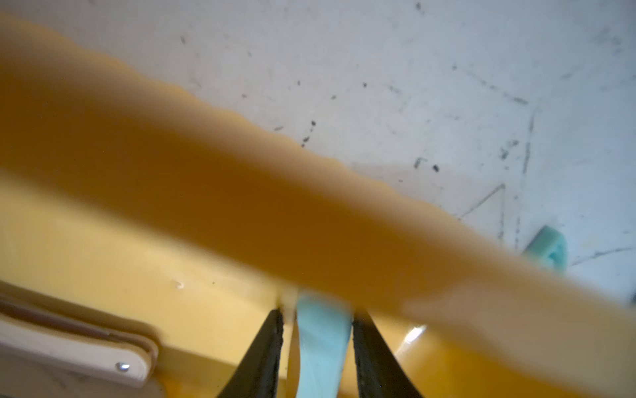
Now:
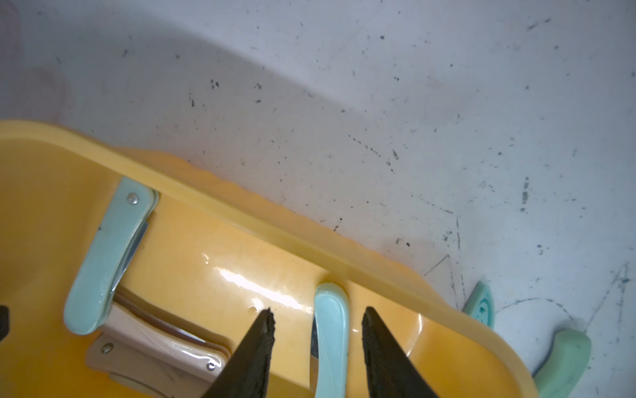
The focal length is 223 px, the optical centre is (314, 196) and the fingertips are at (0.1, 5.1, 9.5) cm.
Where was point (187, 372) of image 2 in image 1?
[90, 375]
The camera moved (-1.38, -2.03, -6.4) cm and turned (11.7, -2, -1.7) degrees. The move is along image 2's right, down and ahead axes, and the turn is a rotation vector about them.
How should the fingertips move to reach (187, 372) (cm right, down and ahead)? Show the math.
Same point in image 1: (90, 375)
Lens distortion: small
Without the rotation = (90, 375) rotated by (-11.7, 2, 1.7) degrees = (53, 447)
Shift in x = 53 - 187 = -134 px
Pixels from centre = 53 - 314 = -261 px
Depth = (focal length * move right - pixels from centre * move ahead) / shift = (223 * (-1.38) - (-261) * (-6.4)) / (-134) = (-307.74 - 1670.4) / (-134) = -1978.14 / (-134) = 14.8 cm
Right of the camera: about -8.4 cm
Down from the camera: about 11.0 cm
From the fingertips = (right, down, depth) - fingertips = (-8.4, 11.0, 14.8) - (0.1, 5.1, 9.5) = (-8.5, 5.9, 5.3) cm
Between the fingers? no
